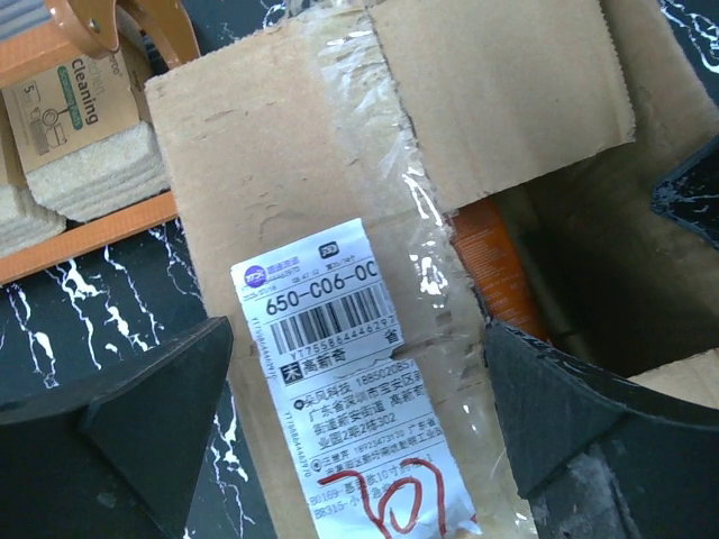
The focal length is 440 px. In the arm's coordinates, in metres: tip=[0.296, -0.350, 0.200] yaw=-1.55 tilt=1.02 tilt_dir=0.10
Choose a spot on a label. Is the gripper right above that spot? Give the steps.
Label: pixel (378, 472)
Going straight down, the gripper lands at: (355, 330)
Offset right in the image ≈ 0.008 m
Offset up in the image ≈ -0.044 m
Image right, in the arm's axes = (cos(yaw), sin(yaw)) = (cos(-1.55), sin(-1.55)) = (0.021, -1.000)
Image up, in the arm's axes = (-sin(yaw), cos(yaw)) = (1.000, 0.021)
Move = offset right × image right + offset up × image up = 0.008 × (0.021, -1.000) + (-0.044) × (1.000, 0.021) = (-0.044, -0.009) m
Target = tip + move = (0.296, -0.350) + (-0.044, -0.009) = (0.252, -0.359) m
Distance to move = √((-0.044)² + (-0.009)²) = 0.045 m
Lined up (within 0.02 m)? 0.045 ≥ 0.02, so no
